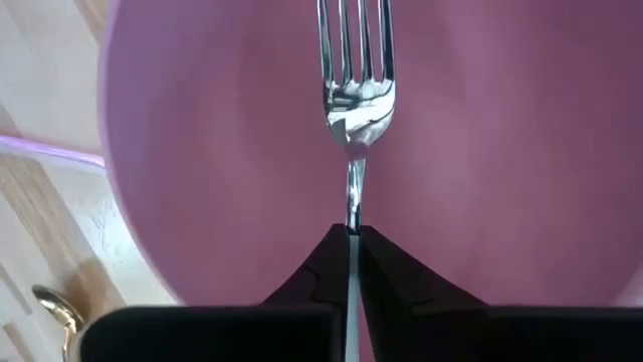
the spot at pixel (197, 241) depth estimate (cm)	13
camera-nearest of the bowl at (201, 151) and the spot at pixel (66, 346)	bowl at (201, 151)
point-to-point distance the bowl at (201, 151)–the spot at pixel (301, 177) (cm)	5
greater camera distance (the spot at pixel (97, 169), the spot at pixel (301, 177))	spot at pixel (97, 169)
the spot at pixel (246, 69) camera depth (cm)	13
